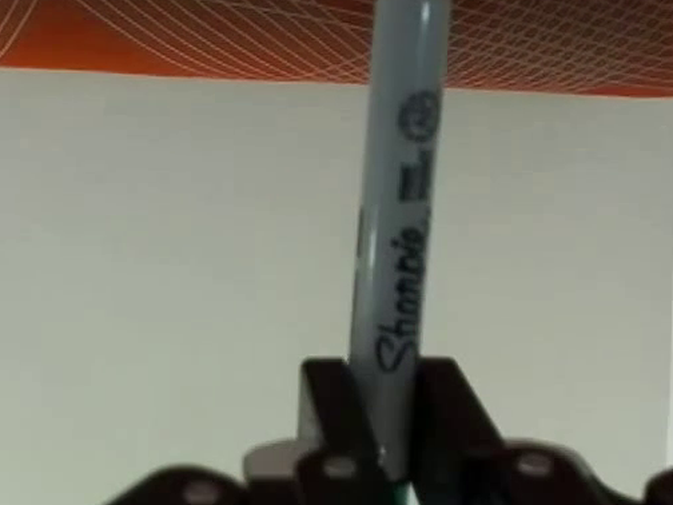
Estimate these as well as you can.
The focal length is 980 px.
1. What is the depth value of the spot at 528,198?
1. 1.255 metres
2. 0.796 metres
1
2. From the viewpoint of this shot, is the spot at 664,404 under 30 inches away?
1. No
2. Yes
1
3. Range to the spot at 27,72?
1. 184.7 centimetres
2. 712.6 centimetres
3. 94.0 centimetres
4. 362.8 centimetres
3
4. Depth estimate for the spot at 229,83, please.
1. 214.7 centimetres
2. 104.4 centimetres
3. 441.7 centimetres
2
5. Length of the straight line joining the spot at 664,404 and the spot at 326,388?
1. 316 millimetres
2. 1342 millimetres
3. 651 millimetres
2
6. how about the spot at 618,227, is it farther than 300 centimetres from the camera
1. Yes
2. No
2
